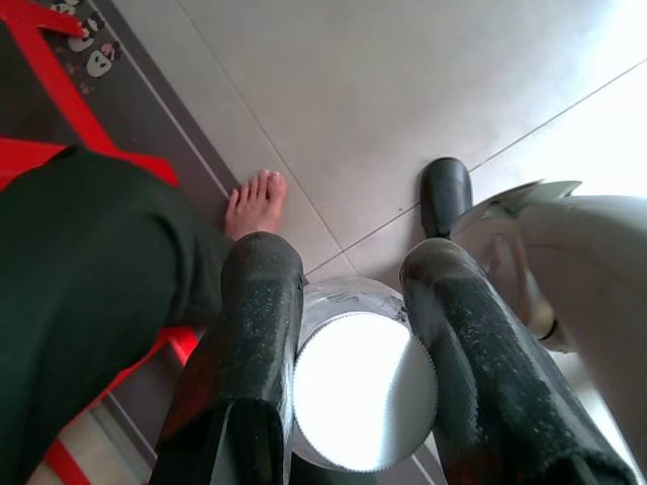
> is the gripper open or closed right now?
it's partly open, with its two black fingers on either side of a jar.
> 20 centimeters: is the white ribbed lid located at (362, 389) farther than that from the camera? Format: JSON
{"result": false}
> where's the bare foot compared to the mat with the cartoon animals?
next to it, on the tiles
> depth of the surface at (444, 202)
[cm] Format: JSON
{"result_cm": 59.1}
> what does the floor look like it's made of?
light grey tiles, probably ceramic
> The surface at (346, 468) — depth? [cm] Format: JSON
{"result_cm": 7.0}
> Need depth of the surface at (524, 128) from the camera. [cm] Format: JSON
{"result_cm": 59.5}
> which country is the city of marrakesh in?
marrakesh is in morocco.
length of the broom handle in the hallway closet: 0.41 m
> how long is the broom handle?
0.41 m
